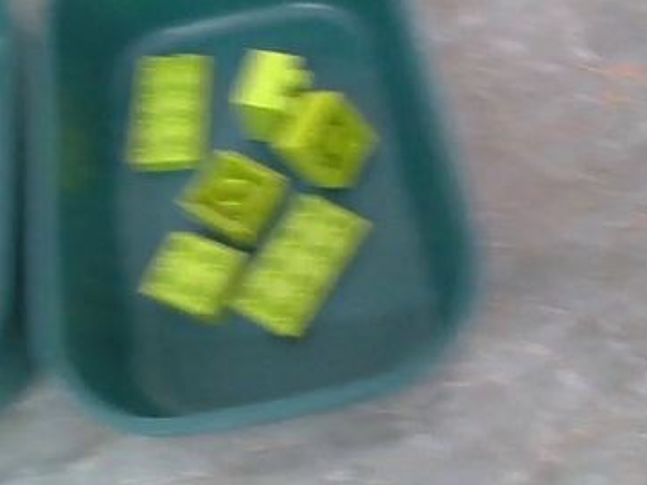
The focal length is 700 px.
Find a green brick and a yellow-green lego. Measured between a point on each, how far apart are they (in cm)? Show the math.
Green brick: at (193, 272), depth ~ 30.8 cm
Yellow-green lego: at (293, 275), depth ~ 31.3 cm
Difference in the image plane ~ 4.4 cm
Depth difference = 31.3 - 30.8 = 0.5 cm
Distance = sqrt(difference in the image plane**2 + depth difference**2) = sqrt(4.4**2 + 0.5**2) = 4.4 cm
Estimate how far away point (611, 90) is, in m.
0.353
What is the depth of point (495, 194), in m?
0.336
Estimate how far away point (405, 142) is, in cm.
34.1
